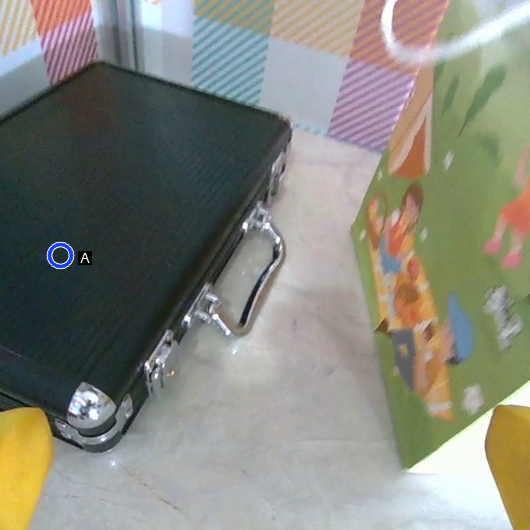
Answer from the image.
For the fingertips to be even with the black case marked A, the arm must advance 15 cm.
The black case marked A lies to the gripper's left.
